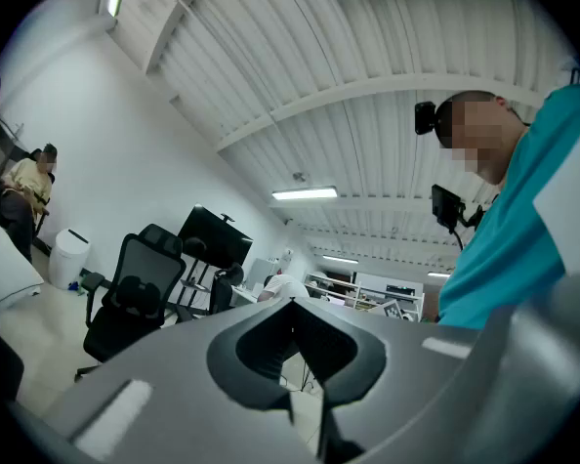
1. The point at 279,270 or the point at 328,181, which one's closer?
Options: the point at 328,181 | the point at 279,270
the point at 328,181
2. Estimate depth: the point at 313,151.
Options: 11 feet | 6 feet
6 feet
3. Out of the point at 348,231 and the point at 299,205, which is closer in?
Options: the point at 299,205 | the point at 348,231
the point at 299,205
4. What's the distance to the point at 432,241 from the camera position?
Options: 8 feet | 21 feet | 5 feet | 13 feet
8 feet
